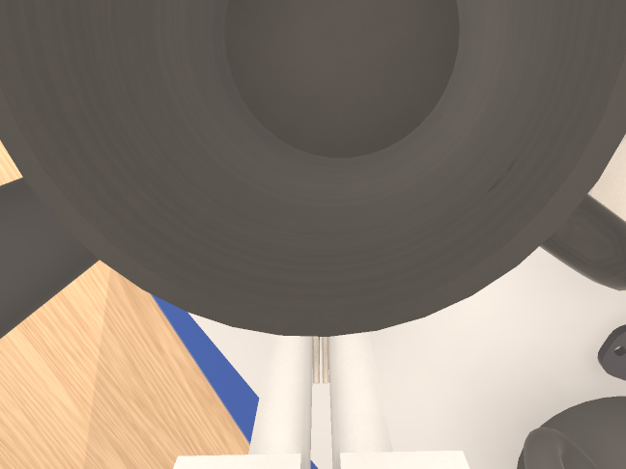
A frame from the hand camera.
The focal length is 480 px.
quick check: the mug at x=324, y=132 or the surface at x=422, y=346 closer to cam?
A. the surface at x=422, y=346 B. the mug at x=324, y=132
B.
Guess how far the surface at x=180, y=374 is from the lens.
A. 1982 millimeters B. 2783 millimeters C. 1412 millimeters D. 1005 millimeters
D.
Of the two, the surface at x=59, y=345 and the surface at x=321, y=395, which one is farther back?
A. the surface at x=59, y=345 B. the surface at x=321, y=395
A.
